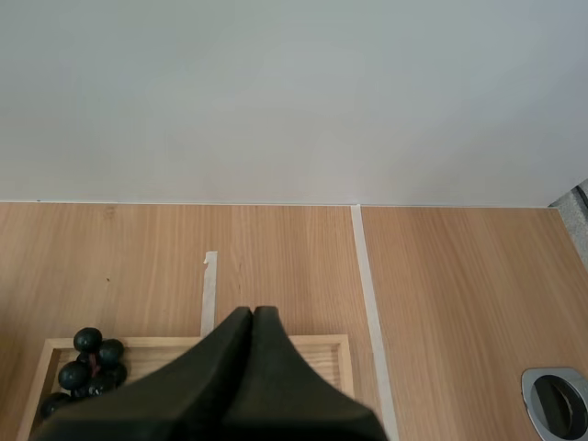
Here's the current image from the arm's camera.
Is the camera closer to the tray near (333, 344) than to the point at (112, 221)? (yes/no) yes
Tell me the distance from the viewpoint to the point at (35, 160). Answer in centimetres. Estimated at 32.7 cm.
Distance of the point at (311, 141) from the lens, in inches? Roughly 12.8 in from the viewpoint.
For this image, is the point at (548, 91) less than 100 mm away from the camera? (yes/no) no
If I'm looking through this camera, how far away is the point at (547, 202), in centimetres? 44.9 cm or so.
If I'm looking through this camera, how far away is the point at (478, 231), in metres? 0.429 m, roughly.
